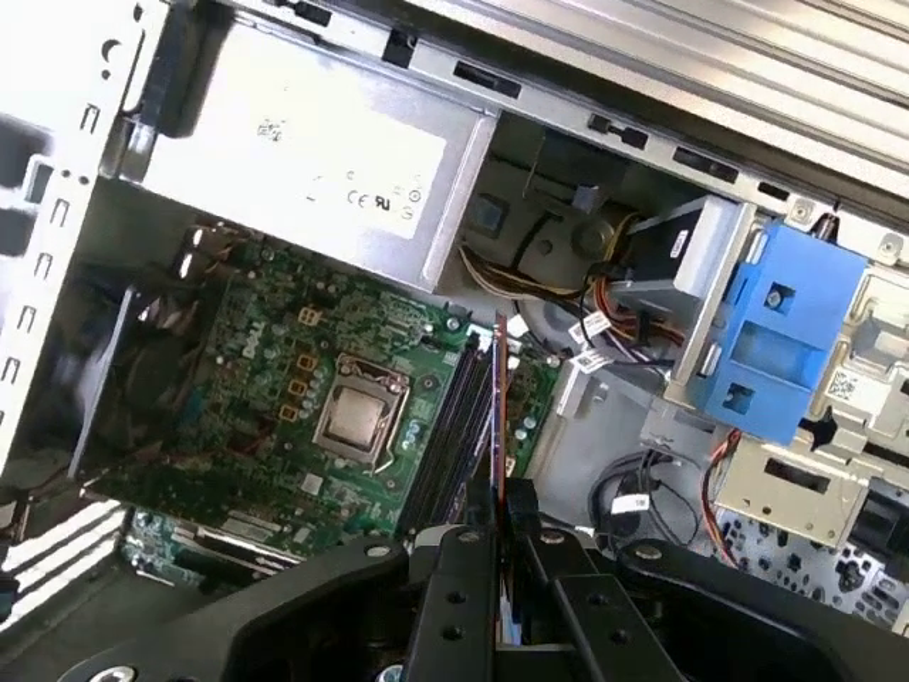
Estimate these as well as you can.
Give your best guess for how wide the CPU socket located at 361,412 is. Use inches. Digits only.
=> 2.0
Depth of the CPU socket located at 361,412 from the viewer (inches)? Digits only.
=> 14.9
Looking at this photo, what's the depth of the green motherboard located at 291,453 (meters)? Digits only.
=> 0.388
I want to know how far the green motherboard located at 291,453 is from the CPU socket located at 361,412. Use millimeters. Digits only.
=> 59
